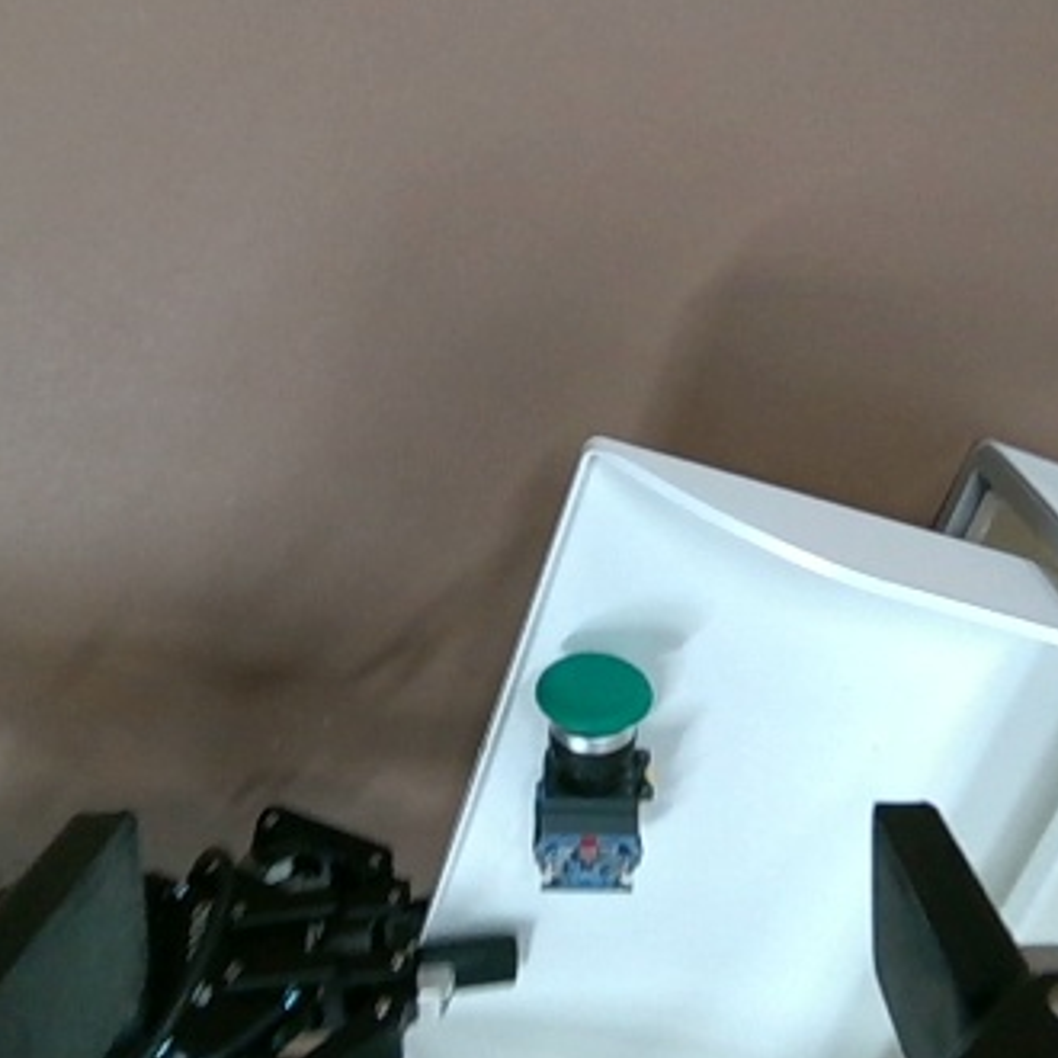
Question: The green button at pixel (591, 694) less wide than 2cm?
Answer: no

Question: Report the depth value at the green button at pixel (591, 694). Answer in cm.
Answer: About 40.1cm.

